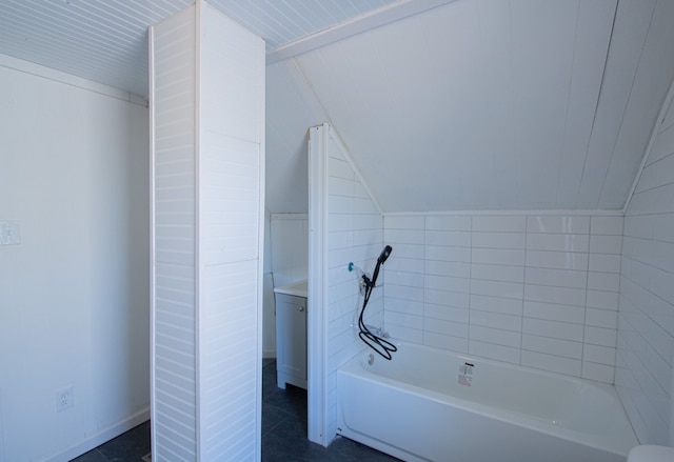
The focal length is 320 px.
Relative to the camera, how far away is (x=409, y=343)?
8.35 feet

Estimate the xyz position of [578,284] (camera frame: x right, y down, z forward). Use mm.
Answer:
(1502, 334, 2008)

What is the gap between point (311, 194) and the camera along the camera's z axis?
199cm

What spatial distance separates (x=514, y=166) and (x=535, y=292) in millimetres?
873

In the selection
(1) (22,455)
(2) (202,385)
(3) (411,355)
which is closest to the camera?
(2) (202,385)

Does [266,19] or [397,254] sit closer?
[266,19]

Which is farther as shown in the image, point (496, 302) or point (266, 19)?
point (496, 302)

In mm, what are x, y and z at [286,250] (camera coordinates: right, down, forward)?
(-501, 201, 3238)

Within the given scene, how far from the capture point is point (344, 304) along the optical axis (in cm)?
221

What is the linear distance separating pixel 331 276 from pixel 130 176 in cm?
146

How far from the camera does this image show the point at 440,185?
2.13 meters

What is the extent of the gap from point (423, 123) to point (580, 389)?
6.13 ft

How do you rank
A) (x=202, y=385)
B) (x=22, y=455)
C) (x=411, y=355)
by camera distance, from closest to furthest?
(x=202, y=385)
(x=22, y=455)
(x=411, y=355)

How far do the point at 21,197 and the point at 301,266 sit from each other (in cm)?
204

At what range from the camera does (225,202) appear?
4.42ft

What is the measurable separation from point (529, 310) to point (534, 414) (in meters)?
0.65

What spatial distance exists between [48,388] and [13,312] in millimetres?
487

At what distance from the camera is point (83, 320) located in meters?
1.92

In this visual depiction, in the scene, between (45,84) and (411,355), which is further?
(411,355)

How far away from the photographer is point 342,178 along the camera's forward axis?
2111mm

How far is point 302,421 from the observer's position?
2270 mm

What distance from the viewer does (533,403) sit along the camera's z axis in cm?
211

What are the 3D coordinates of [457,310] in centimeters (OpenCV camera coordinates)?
(89, 59, 238)
